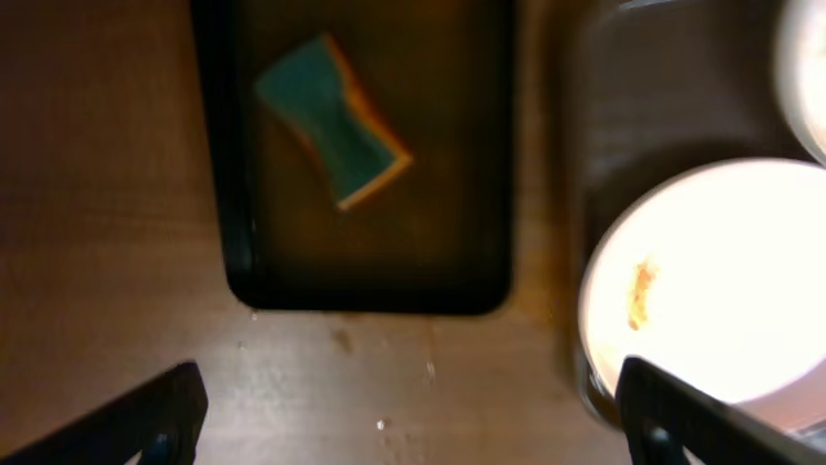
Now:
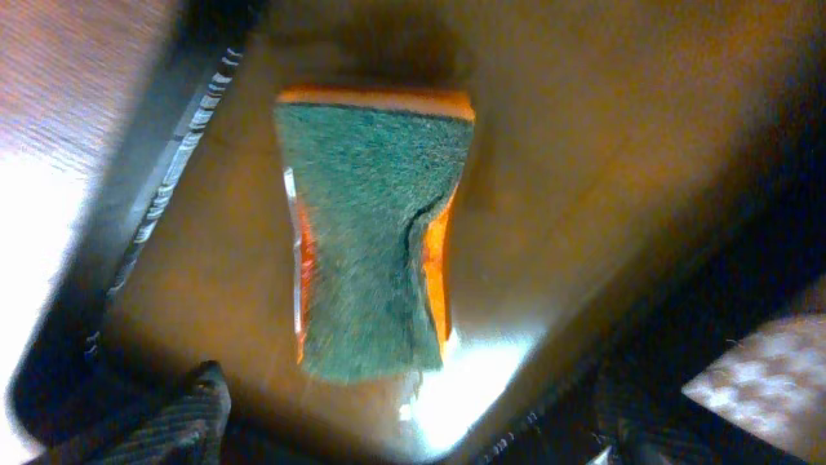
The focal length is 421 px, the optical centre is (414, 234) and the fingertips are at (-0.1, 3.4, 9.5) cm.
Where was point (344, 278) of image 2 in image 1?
[322, 143]
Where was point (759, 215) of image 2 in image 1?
out of view
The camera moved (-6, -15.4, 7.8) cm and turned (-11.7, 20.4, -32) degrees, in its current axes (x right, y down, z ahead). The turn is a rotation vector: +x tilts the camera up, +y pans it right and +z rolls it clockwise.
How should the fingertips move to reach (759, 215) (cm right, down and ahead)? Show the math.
Same point in image 1: out of view, so can't triangulate
Depth ≈ 14.9 cm
Right of the camera ≈ 12.4 cm
Down from the camera ≈ -0.7 cm
Offset = (right, down, depth) - fingertips = (12.4, -0.7, 14.9) - (-0.1, 3.4, 9.5) = (12.5, -4.1, 5.4) cm
If I closed now, would that point be between the fingertips? no
